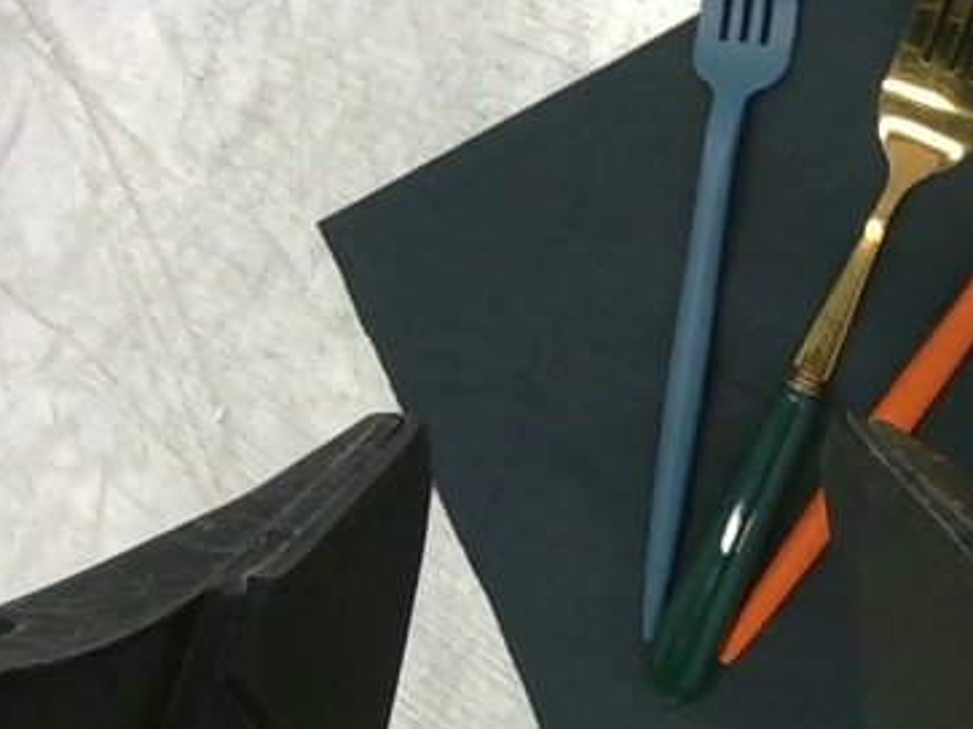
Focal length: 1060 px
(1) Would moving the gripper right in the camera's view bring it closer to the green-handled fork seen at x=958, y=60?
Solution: yes
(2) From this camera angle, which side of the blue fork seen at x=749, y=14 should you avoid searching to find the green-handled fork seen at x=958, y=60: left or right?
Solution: left
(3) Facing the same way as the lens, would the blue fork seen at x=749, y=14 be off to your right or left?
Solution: right
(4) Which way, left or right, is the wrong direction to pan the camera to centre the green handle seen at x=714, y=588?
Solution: left
